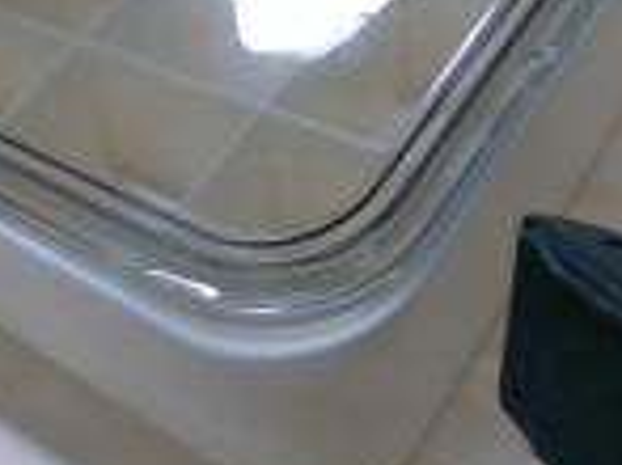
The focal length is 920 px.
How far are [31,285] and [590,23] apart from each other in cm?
11.1

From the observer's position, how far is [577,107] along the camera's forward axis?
197 mm

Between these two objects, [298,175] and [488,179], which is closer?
[488,179]

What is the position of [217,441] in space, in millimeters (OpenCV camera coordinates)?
(-19, 42, 185)

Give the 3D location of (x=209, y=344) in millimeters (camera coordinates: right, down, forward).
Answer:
(-15, 17, 137)

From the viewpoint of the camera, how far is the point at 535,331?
0.318 ft

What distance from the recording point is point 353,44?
231 mm

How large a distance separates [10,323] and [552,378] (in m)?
0.152

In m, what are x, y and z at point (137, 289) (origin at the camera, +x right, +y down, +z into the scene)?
(-0.027, 0.009, 0.142)

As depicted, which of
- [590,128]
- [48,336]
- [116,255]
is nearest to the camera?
[116,255]

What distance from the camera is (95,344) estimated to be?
0.585 feet

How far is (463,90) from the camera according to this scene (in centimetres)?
15.4

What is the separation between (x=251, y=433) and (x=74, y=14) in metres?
0.178

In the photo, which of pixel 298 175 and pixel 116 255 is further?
pixel 298 175

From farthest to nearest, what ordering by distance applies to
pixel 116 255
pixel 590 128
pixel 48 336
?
pixel 590 128 > pixel 48 336 > pixel 116 255

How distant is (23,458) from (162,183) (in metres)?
0.084

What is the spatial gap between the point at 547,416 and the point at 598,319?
0.044ft

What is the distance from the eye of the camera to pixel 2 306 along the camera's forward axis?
0.205 meters

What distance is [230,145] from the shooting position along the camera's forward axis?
19.8 cm

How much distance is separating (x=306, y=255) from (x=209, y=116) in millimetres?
87

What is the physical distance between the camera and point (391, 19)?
243 mm

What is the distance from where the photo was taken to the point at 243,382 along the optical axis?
145 millimetres
